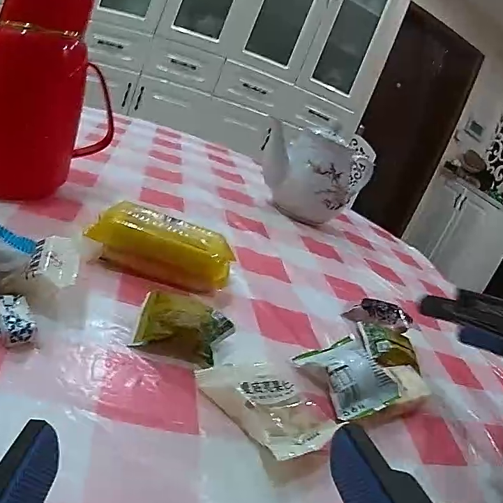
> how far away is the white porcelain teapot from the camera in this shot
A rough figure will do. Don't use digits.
five hundred eighty-seven millimetres
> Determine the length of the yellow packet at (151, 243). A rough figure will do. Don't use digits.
one hundred fifteen millimetres
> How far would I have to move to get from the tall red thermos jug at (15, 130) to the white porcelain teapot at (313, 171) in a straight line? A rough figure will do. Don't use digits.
four hundred seventeen millimetres
